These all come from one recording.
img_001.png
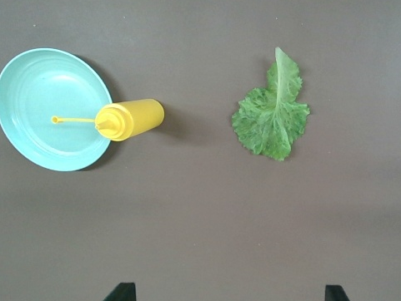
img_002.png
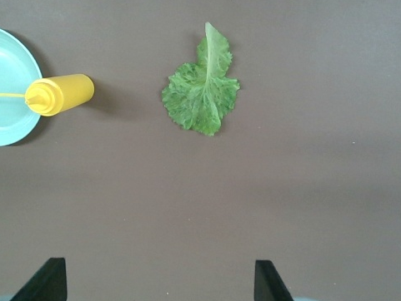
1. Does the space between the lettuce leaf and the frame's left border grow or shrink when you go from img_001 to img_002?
shrink
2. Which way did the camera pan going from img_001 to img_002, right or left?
right
